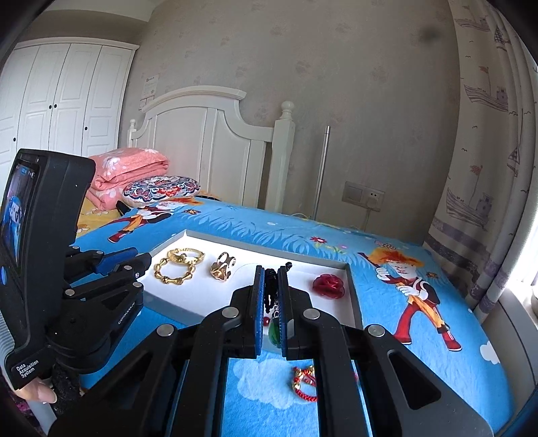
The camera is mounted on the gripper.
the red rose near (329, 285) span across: 1.3 inches
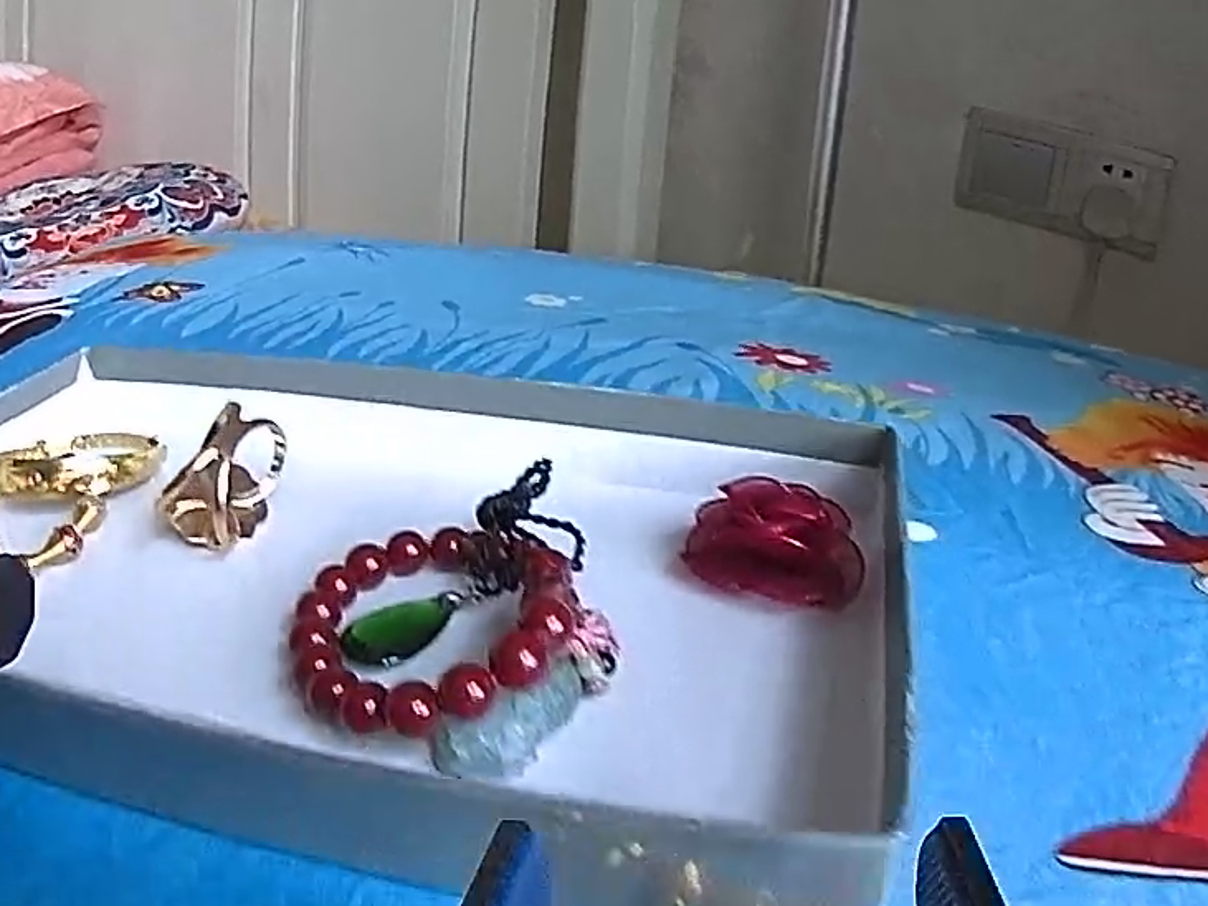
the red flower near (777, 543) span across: 1.2 inches
